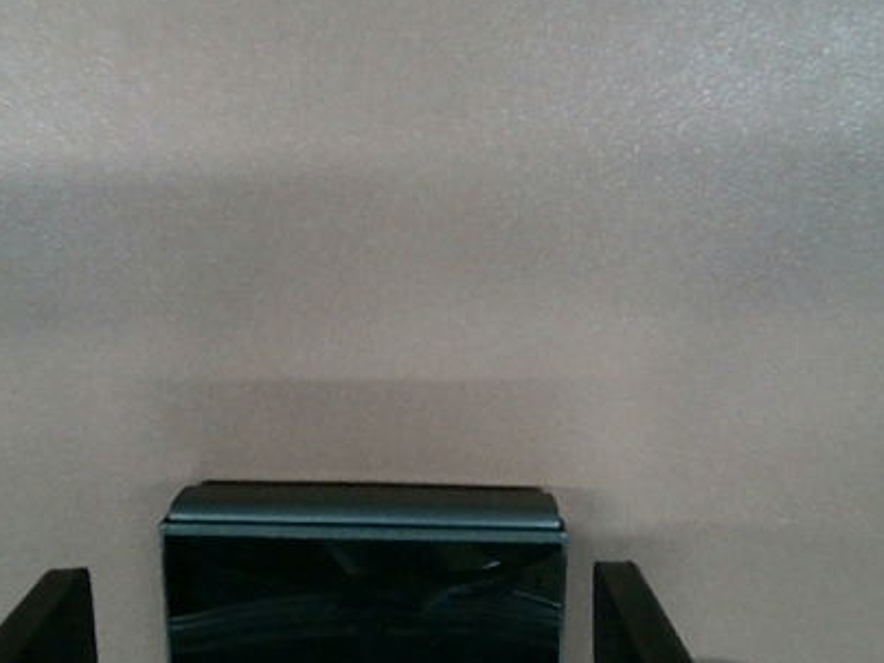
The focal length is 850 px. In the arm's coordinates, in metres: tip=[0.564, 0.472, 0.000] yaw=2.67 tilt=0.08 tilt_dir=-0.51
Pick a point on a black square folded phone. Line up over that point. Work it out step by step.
Black square folded phone: at (367, 655)
Going straight down, the gripper lands at: (344, 580)
Offset right in the image ≈ 0.006 m
Offset up in the image ≈ -0.006 m
Image right, in the arm's axes = (cos(yaw), sin(yaw)) = (cos(2.67), sin(2.67)) = (-0.891, 0.454)
Image up, in the arm's axes = (-sin(yaw), cos(yaw)) = (-0.454, -0.891)
Move = offset right * image right + offset up * image up = 0.006 * (-0.891, 0.454) + (-0.006) * (-0.454, -0.891) = (-0.003, 0.008) m
Goal = tip + move = (0.564, 0.472) + (-0.003, 0.008) = (0.561, 0.480) m
Distance to move = sqrt((-0.003)^2 + 0.008^2) = 0.009 m
Lined up before moving (within 0.02 m)? 0.009 < 0.02, so yes
